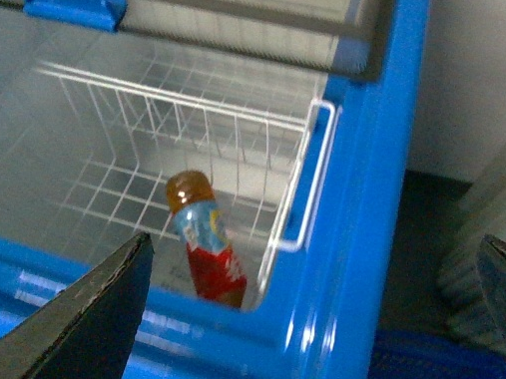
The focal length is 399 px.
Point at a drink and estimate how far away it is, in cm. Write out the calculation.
Location: (204, 240)
Edges: (185, 249), (225, 234)
Size in pixels = √((225 − 185)² + (249 − 234)²) = 43 px
Actual size ≈ 5.0 cm
Distance from the camera = focal length × actual size ÷ size in pixels = 399 × 5.0 ÷ 43 = 46.4 cm
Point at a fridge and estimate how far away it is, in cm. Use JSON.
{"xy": [383, 165], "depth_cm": 26.5}
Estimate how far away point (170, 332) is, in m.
0.250
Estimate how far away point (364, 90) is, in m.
0.325
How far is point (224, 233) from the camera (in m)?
0.483
